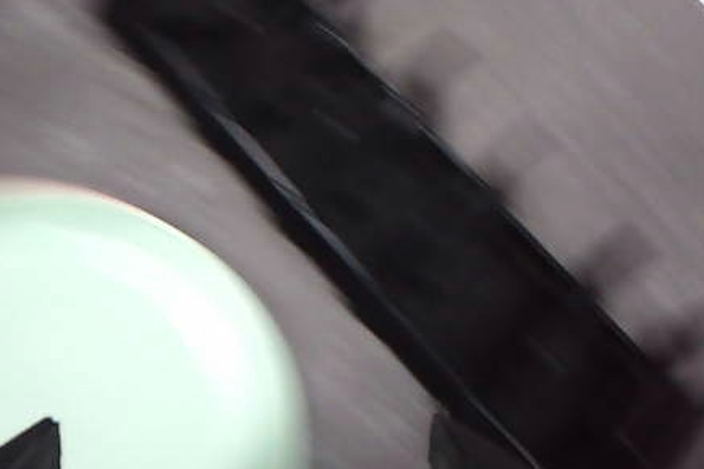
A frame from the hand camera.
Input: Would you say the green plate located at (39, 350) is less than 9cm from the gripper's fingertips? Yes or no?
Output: No.
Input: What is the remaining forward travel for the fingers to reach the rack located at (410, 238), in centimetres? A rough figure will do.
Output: Roughly 25cm.
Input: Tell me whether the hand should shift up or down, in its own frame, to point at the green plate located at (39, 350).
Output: Down.
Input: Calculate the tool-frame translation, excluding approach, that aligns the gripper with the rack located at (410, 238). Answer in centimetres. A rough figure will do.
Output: 8cm right and 5cm down.
